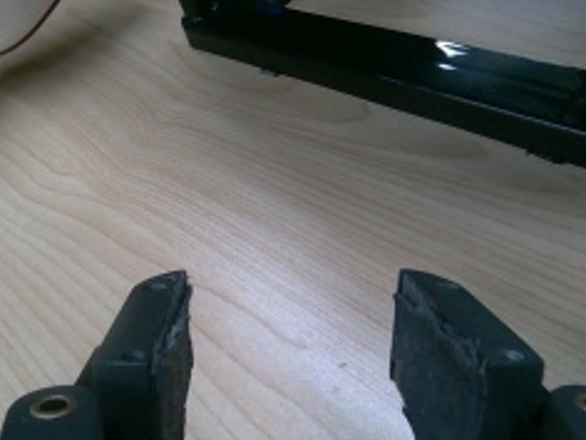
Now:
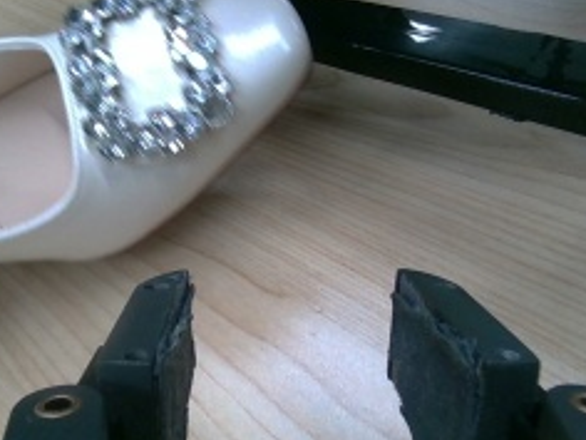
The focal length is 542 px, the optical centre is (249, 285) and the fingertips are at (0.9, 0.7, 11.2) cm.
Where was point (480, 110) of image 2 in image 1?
[516, 150]
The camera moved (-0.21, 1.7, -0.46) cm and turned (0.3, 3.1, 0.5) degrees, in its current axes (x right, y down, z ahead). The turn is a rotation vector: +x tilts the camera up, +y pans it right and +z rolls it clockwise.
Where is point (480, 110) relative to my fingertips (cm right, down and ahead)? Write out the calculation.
Match in image 1: (516, 150)
Lens distortion: small
With the camera's turn undone = (516, 150) rotated by (-0.3, -3.1, -0.5) degrees = (479, 154)
Disparity in y = 154 − 110 = 44 px
Pixels from centre = 154 − 285 = -131 px
Depth = (focal length × move down − pixels from centre × move ahead) ÷ disparity = (542 × 1.7 − (-131) × (-0.46)) ÷ 44 = (921.4 − 60.26) ÷ 44 = 861.14 ÷ 44 = 19.6 cm
Right of the camera = (x − centre x) × depth ÷ focal length = (480 − 249) × 19.6 ÷ 542 = 8.4 cm
Down from the camera = (y − centre y) × depth ÷ focal length = (110 − 285) × 19.6 ÷ 542 = -6.3 cm
Offset = (right, down, depth) − fingertips = (8.4, -6.3, 19.6) − (0.9, 0.7, 11.2) = (7.5, -7.0, 8.4) cm
Between the fingers? no
